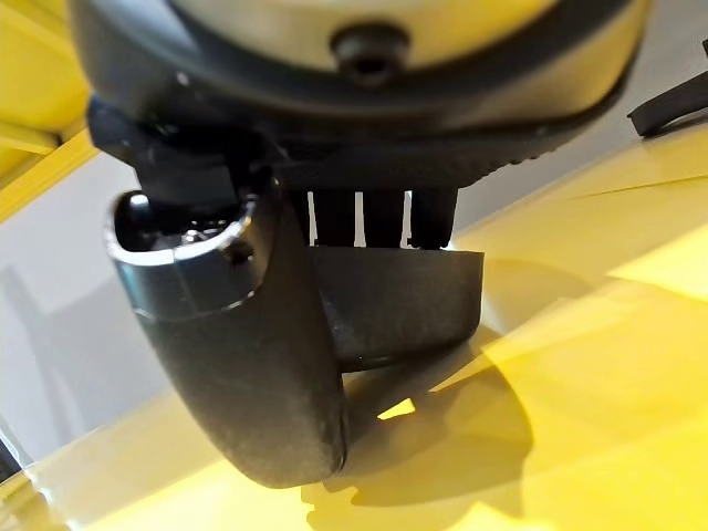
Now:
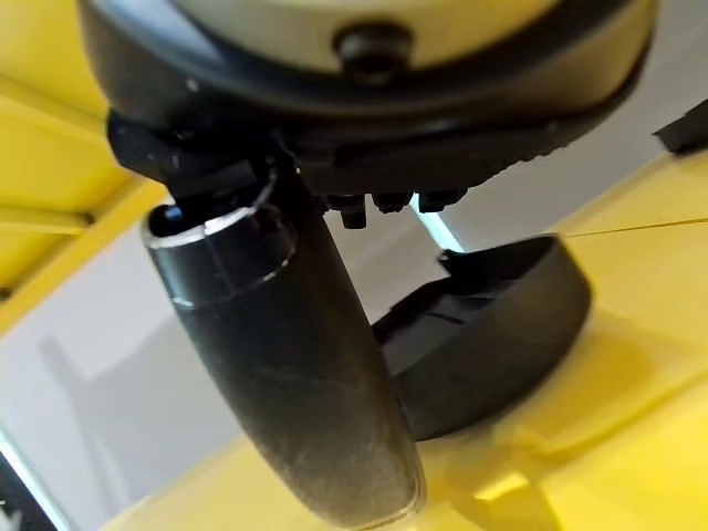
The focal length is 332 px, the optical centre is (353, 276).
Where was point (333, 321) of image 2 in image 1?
on the gripper
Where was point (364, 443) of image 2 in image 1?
moved
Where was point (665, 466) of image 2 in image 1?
[546, 353]
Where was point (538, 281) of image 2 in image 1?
moved
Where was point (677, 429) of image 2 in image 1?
[564, 330]
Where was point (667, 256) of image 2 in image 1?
[604, 215]
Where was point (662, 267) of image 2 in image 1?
[596, 223]
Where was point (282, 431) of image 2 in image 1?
on the gripper
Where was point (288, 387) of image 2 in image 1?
on the gripper
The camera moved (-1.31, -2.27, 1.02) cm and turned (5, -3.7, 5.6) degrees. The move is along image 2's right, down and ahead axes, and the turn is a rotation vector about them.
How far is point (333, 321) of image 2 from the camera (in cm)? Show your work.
Same point in image 1: it moves with the camera, so can't triangulate
Depth ≈ 6.4 cm
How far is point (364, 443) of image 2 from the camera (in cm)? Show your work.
Same point in image 1: it moved, so can't triangulate
Depth ≈ 7.5 cm
